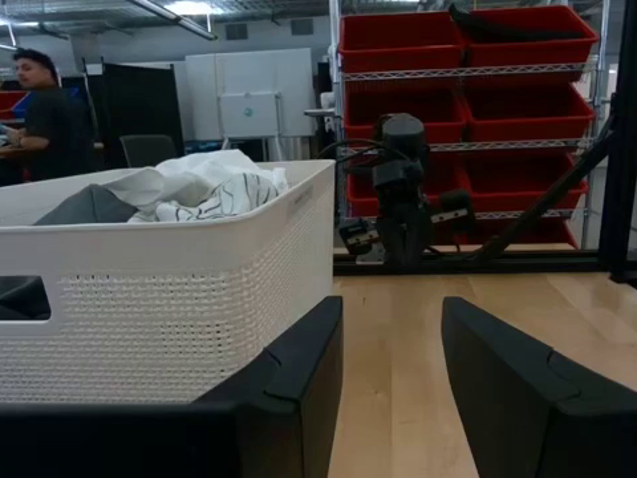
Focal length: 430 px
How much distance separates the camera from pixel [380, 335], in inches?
21.3 inches
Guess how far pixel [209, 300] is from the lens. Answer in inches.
8.5 inches
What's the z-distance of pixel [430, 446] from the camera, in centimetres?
34.3 centimetres
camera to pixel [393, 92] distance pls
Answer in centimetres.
202.1 centimetres
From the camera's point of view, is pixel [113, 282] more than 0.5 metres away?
No
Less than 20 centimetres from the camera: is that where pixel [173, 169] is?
No
